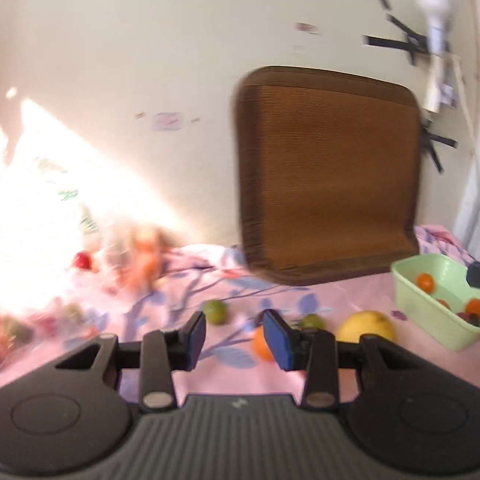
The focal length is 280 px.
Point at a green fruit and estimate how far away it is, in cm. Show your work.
Pixel: (215, 311)
Edges: (213, 299), (218, 325)
Size in the image = sqrt((218 - 213)^2 + (325 - 299)^2) = 26 px
Physical size ≈ 3.0 cm
Depth = focal length * physical size / size in the image = 280 * 3.0 / 26 = 32.3 cm
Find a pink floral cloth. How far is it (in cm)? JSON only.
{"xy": [196, 380], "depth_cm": 22.6}
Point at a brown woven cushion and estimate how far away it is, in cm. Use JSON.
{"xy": [329, 174], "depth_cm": 41.8}
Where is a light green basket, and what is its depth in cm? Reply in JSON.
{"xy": [449, 325], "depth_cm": 24.6}
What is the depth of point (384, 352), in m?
0.082
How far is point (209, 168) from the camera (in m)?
0.386
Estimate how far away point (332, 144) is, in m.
0.394
